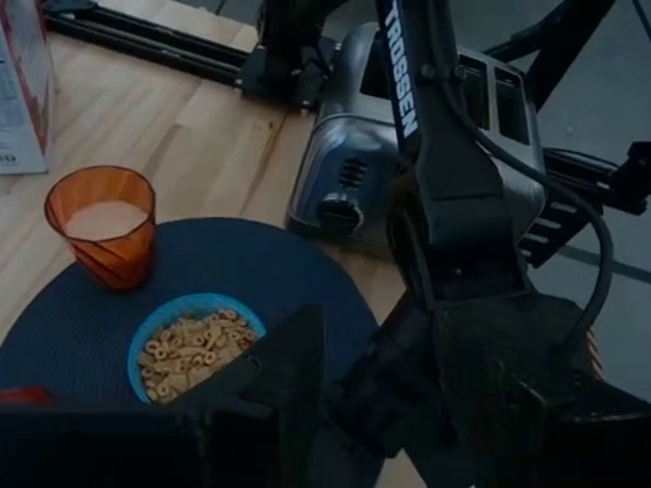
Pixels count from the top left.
What depth does the camera see pixel (453, 359) at? -> 0.091 meters
What depth does the camera see pixel (403, 197) at? -> 0.279 meters
What depth does the camera see pixel (381, 170) at? -> 0.450 meters
What depth does the camera see pixel (513, 350) at? -> 0.076 meters
